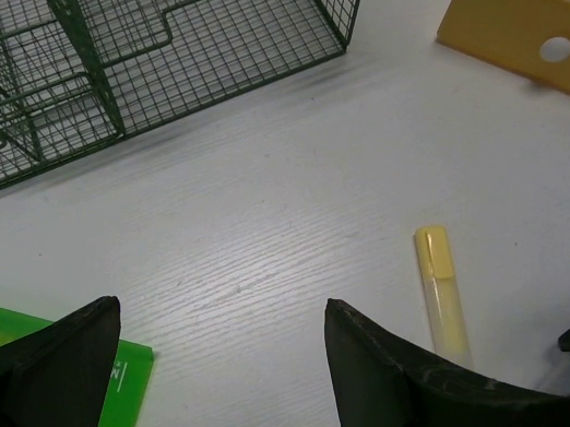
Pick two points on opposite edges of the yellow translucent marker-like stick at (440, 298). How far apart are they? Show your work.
Real size ≈ 2.3 cm
Edges: (426, 301), (458, 295)
Apparent size = √((458 − 426)² + (301 − 295)²) = 33 px
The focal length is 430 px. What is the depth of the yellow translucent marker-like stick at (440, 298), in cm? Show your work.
Depth = focal length × real size / apparent size = 430 × 2.3 / 33 = 30.0 cm
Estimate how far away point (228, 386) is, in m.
0.322
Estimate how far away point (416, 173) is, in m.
0.361
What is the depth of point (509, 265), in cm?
33.3
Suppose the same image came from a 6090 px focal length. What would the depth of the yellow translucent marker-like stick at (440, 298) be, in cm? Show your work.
Depth = focal length × real size / apparent size = 6090 × 2.3 / 33 = 424.5 cm
